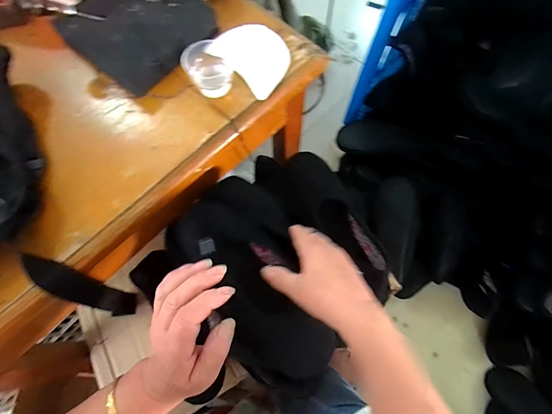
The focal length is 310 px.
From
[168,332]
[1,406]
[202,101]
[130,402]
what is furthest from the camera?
[1,406]

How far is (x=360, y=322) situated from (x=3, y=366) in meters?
0.43

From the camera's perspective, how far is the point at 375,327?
0.28 metres

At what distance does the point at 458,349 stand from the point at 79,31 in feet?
3.32

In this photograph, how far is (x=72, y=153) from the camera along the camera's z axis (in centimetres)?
34.8

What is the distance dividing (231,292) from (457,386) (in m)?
0.80

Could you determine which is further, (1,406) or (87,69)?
(1,406)

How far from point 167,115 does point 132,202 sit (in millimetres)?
113

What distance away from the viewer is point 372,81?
789 millimetres

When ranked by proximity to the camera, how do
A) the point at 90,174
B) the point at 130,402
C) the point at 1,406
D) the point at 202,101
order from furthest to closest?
1. the point at 1,406
2. the point at 202,101
3. the point at 90,174
4. the point at 130,402

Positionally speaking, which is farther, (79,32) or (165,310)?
(79,32)

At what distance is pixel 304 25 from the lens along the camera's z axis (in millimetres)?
1044

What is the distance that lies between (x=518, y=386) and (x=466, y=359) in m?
0.11

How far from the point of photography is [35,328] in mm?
377

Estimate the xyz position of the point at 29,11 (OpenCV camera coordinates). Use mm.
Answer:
(-261, -207, 327)

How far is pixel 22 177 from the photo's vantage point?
1.007 ft

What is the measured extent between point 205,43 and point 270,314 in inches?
13.79

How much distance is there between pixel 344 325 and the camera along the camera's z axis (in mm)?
277

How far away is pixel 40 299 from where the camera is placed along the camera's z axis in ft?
1.01

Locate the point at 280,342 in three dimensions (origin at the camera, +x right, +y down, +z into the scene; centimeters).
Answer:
(0.6, 17.9, 40.7)

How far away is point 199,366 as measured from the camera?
279 mm

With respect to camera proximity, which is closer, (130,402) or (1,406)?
(130,402)

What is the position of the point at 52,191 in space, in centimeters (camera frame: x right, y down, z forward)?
(-24.3, -1.7, 33.5)
